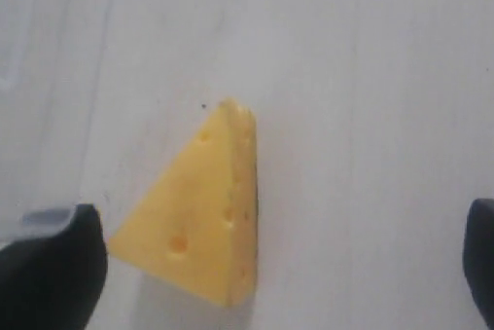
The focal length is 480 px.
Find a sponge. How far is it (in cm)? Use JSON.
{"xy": [198, 225], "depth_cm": 16.4}
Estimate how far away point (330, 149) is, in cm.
19.3
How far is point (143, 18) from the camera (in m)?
0.226
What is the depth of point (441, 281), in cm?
17.4
